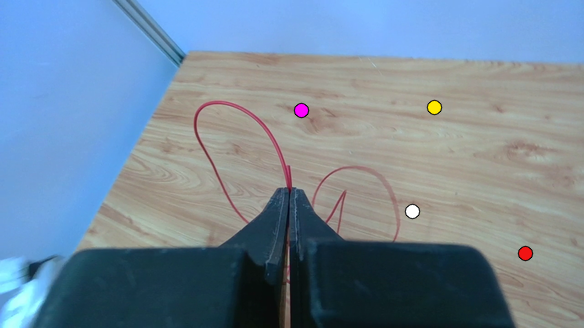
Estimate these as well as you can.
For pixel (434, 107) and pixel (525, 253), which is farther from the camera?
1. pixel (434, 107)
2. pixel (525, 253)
1. pixel (434, 107)
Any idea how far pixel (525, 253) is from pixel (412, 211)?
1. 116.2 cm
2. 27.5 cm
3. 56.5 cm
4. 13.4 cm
4. 13.4 cm
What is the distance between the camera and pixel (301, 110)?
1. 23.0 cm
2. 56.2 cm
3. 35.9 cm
2. 56.2 cm
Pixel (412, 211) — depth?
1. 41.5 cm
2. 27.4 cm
1. 41.5 cm
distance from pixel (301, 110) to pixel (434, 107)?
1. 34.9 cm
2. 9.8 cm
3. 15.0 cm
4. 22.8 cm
4. 22.8 cm
